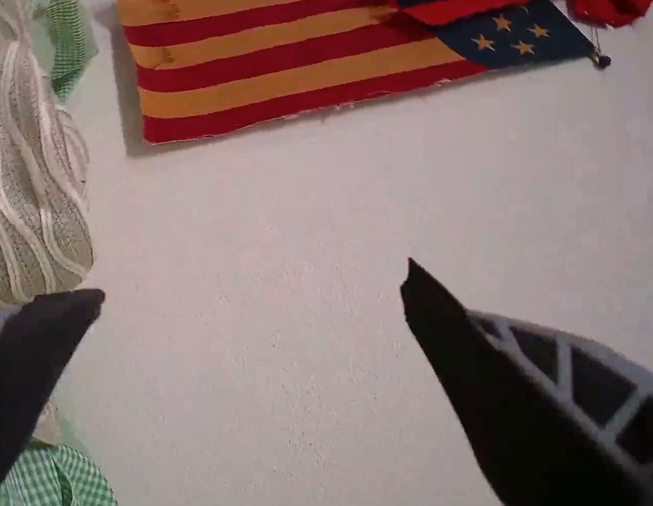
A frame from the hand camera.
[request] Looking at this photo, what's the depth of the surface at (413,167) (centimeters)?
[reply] The surface at (413,167) appears at a camera distance of 63.1 cm.
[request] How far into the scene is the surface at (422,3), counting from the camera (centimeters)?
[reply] The distance from the camera to the surface at (422,3) is 75.9 cm.
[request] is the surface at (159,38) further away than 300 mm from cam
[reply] yes
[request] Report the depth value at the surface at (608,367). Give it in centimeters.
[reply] Looking through the camera, the surface at (608,367) is about 8.1 cm away.
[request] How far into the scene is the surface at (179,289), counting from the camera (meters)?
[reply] The camera is separated from the surface at (179,289) by 0.521 m.
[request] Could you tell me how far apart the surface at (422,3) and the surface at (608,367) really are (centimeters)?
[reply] The estimated distance from the surface at (608,367) to the surface at (422,3) is 80.4 cm.
